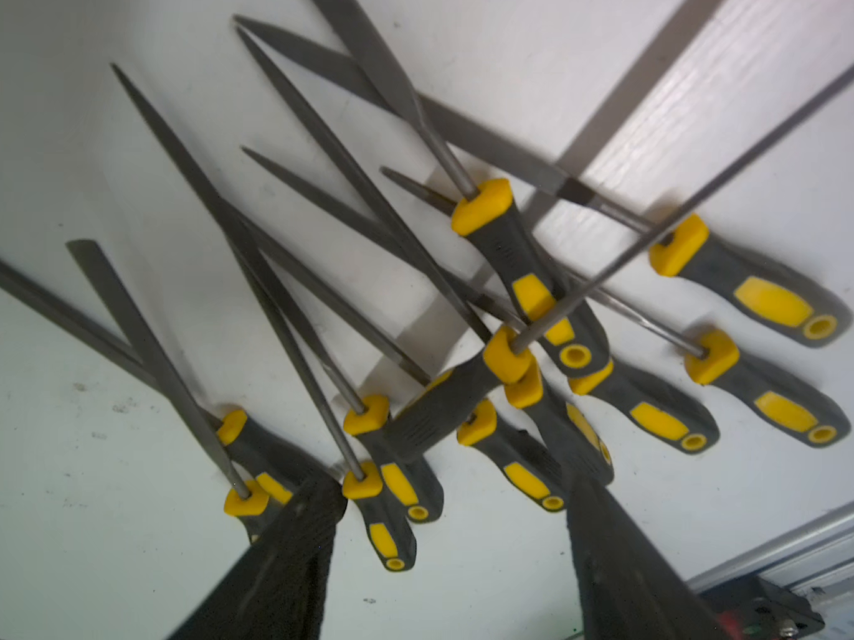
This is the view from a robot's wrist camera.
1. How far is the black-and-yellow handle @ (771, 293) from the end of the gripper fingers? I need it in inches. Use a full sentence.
The black-and-yellow handle @ (771, 293) is located 3.8 inches from the end effector's fingertips.
